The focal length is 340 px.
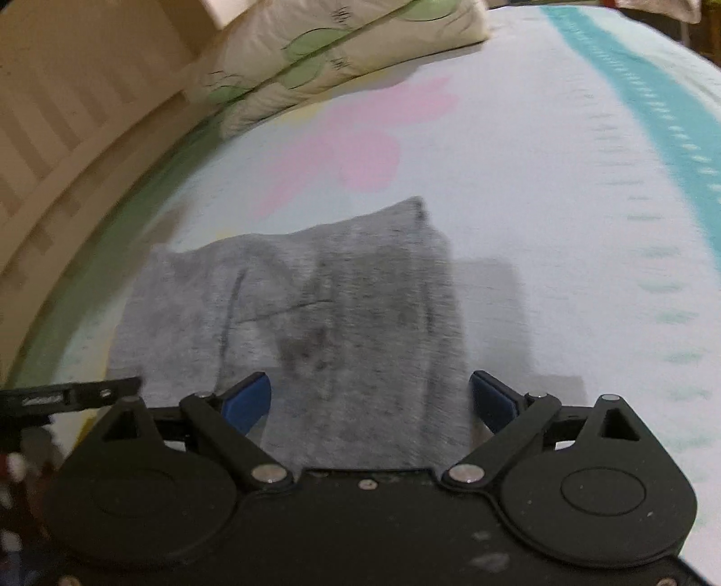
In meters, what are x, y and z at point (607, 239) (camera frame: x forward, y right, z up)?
(0.137, 0.121, 0.030)

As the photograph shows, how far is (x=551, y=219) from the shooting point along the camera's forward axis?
16.1 centimetres

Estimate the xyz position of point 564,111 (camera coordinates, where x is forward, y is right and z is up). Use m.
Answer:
(0.215, 0.166, 0.158)

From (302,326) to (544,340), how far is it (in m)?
0.12

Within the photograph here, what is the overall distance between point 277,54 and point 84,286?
0.67m

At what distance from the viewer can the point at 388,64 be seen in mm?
480

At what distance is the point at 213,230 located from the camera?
0.35 meters

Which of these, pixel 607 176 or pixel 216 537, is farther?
pixel 607 176

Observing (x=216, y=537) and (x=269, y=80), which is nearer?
(x=216, y=537)

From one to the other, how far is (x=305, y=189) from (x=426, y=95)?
0.19m

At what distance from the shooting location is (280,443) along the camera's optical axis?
0.443ft

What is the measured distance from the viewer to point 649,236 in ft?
0.41

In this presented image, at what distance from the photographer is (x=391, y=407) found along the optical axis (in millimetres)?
128

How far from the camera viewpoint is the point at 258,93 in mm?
573

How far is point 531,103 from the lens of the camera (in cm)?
24.1

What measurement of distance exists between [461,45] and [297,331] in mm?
548

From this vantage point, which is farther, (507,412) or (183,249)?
(183,249)
